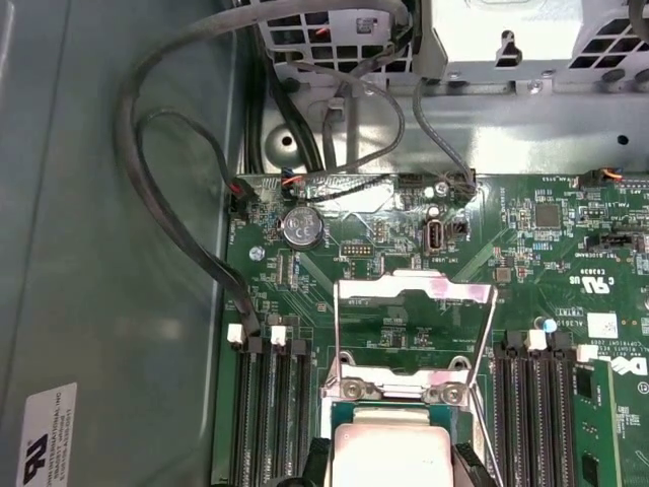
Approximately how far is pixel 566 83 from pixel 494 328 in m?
0.15

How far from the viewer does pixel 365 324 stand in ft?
0.65

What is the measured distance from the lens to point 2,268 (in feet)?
0.27

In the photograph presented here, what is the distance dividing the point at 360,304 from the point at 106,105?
0.14 meters

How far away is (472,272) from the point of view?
0.651 feet

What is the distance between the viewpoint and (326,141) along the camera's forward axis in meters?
0.23

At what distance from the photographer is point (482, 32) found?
5.16 inches

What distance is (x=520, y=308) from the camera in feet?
0.63

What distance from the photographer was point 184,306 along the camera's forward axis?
0.556ft

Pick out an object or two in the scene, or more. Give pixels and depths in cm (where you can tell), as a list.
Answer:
- cpu cover (406, 289)
- motherboard (548, 255): 19.7 cm

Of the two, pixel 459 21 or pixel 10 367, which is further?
pixel 459 21

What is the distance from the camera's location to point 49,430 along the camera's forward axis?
96mm

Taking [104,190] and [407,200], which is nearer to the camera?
[104,190]

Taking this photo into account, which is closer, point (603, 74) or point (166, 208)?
point (166, 208)

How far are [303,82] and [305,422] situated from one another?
189 millimetres

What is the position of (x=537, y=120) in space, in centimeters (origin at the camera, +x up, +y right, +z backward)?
(7.2, 11.9, -22.3)

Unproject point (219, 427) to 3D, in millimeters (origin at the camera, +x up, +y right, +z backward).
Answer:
(-87, -51, -194)
